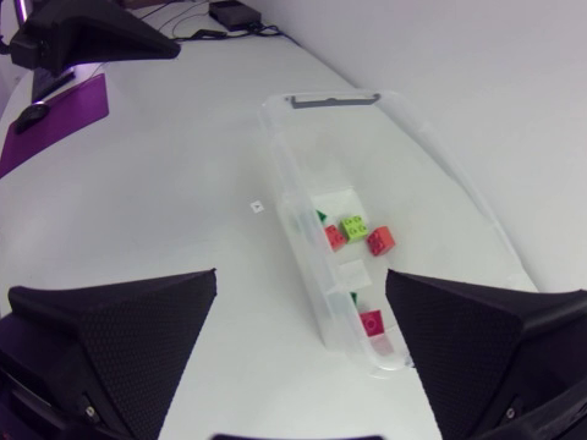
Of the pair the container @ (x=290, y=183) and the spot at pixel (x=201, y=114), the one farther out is the spot at pixel (x=201, y=114).
